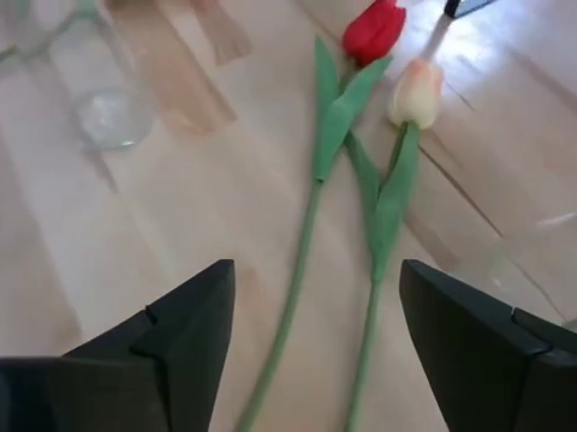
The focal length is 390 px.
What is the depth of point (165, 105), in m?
0.255
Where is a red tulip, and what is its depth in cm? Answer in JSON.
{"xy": [373, 31], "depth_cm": 25.6}
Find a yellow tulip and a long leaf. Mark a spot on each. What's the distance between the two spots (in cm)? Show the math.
Yellow tulip: pixel (416, 100), depth ~ 23.4 cm
Long leaf: pixel (346, 107), depth ~ 24.1 cm
Difference in the image plane ~ 4.1 cm
Depth difference = 24.1 - 23.4 = 0.7 cm
Total distance = sqrt(difference in the image plane**2 + depth difference**2) = sqrt(4.1**2 + 0.7**2) = 4.2 cm
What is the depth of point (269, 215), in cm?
22.3
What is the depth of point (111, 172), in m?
0.231
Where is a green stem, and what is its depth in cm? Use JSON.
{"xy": [250, 412], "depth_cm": 17.7}
